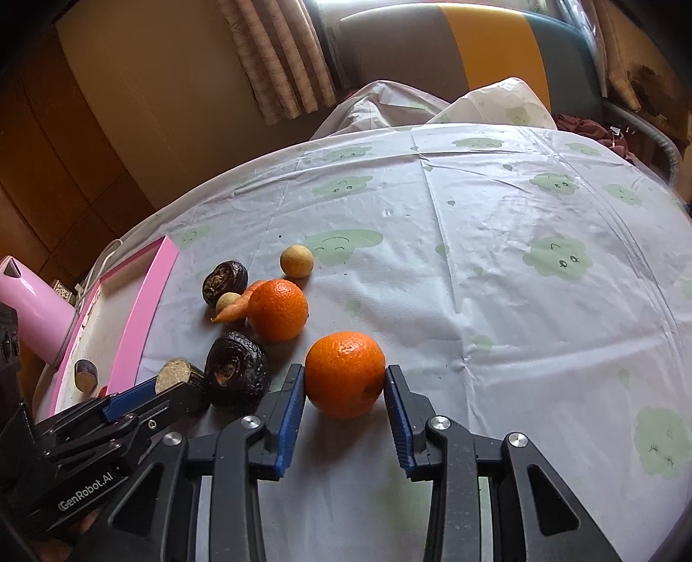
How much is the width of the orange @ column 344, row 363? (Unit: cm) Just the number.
3.5

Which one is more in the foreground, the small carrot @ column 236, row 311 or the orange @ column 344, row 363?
orange

